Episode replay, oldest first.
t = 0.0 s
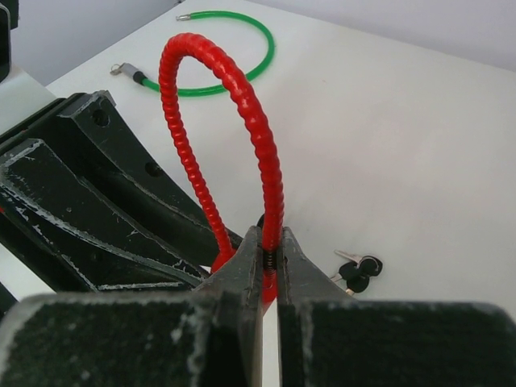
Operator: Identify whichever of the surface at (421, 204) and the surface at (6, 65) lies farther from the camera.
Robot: the surface at (421, 204)
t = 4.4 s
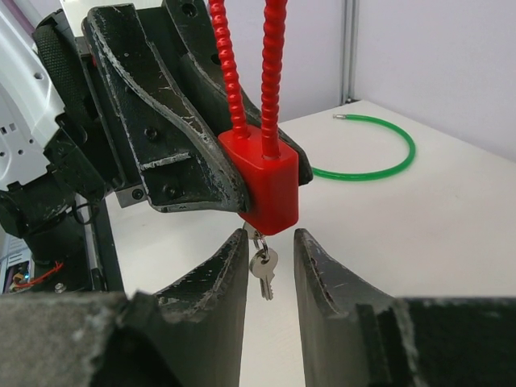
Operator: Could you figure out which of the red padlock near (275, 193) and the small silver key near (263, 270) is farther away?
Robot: the small silver key
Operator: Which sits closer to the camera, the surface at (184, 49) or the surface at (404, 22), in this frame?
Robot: the surface at (184, 49)
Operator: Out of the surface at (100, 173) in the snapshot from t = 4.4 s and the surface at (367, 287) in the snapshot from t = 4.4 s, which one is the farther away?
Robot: the surface at (100, 173) in the snapshot from t = 4.4 s
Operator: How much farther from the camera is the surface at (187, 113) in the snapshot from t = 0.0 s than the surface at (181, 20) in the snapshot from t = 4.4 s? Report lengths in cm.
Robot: 40.1 centimeters
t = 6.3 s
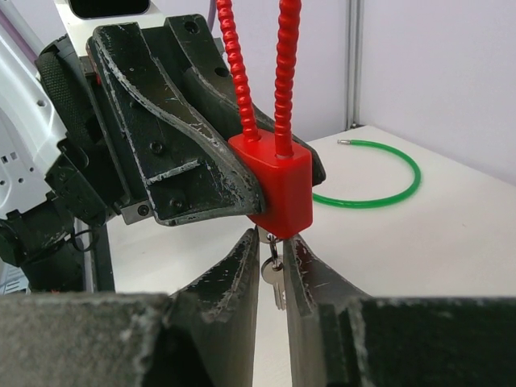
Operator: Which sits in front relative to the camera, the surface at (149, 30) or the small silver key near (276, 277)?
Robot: the small silver key near (276, 277)
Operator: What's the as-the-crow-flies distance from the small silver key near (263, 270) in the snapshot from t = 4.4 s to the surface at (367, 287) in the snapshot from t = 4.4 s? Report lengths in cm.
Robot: ~7.3 centimeters
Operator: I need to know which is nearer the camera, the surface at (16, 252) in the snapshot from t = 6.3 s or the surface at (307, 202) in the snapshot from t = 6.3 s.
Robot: the surface at (307, 202) in the snapshot from t = 6.3 s
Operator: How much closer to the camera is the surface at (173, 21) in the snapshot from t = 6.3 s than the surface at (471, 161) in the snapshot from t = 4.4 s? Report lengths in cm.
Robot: 46.5 centimeters
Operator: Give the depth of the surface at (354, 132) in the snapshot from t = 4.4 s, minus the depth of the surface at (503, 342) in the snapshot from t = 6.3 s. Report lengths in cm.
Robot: 75.9 centimeters
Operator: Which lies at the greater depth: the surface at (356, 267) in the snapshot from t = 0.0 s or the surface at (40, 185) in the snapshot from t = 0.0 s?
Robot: the surface at (356, 267) in the snapshot from t = 0.0 s
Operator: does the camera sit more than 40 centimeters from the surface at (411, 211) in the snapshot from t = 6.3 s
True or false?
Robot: true
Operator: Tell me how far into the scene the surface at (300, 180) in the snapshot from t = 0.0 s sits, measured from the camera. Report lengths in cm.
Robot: ~46.4 centimeters
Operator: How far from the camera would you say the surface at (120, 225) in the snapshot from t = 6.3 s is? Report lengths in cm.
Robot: ~64.4 centimeters
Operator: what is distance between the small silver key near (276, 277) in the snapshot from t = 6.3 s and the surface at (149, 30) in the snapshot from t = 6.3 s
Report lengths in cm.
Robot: ~13.7 centimeters
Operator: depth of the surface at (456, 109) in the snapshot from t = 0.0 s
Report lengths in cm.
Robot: ~51.3 centimeters
